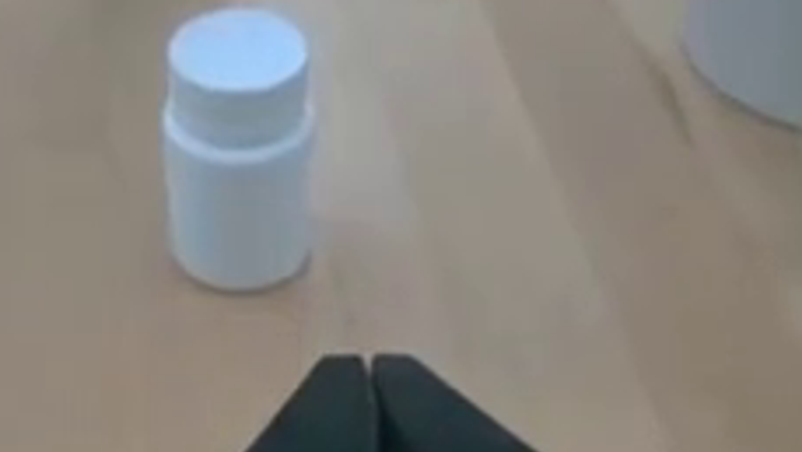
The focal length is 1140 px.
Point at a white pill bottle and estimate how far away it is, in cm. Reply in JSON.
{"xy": [243, 113], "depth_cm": 27.8}
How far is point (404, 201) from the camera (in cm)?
34.5
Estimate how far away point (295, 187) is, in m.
0.30
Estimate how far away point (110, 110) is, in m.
0.38
